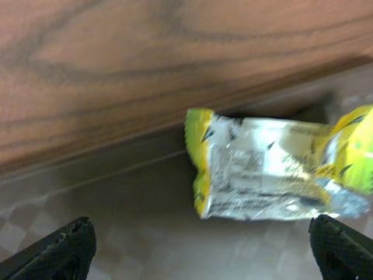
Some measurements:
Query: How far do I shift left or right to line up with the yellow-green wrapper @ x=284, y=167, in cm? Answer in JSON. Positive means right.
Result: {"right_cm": 4.5}
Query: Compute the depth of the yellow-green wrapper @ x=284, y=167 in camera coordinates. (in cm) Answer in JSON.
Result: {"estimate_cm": 13.2}
